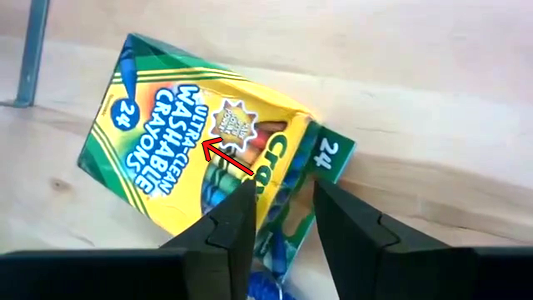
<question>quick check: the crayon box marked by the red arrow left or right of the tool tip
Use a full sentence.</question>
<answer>With respect to the fingers, the crayon box marked by the red arrow is located on the left.</answer>
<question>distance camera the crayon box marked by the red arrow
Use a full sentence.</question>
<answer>By my estimate, the crayon box marked by the red arrow is 11.3 centimeters from the camera.</answer>
